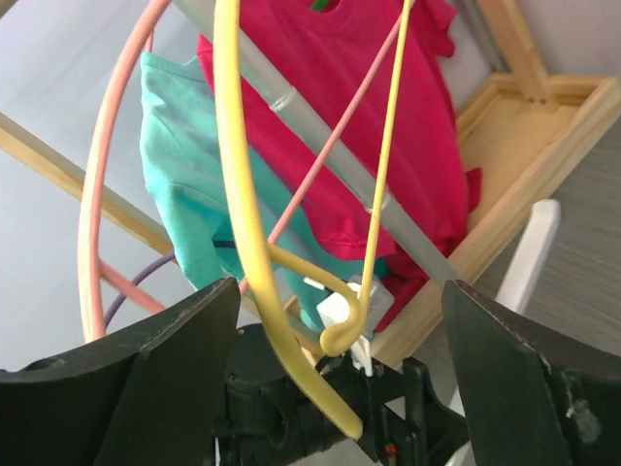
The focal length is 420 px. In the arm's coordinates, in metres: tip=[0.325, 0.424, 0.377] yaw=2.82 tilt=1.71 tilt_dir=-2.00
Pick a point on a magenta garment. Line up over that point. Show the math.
Magenta garment: at (321, 46)
Where the gripper would land: (337, 289)
Error right in the image ≈ -0.022 m
Error up in the image ≈ 0.344 m
Image right, in the arm's axes = (cos(yaw), sin(yaw)) = (cos(2.82), sin(2.82)) = (-0.949, 0.316)
Image up, in the arm's axes = (-sin(yaw), cos(yaw)) = (-0.316, -0.949)
Move = error right · image right + error up · image up = -0.022 · (-0.949, 0.316) + 0.344 · (-0.316, -0.949) = (-0.088, -0.333) m
Goal = tip + move = (0.325, 0.424) + (-0.088, -0.333) = (0.237, 0.091) m
Distance to move = √((-0.088)² + (-0.333)²) = 0.344 m
Already lined up (within 0.02 m)? 0.344 ≥ 0.02, so no
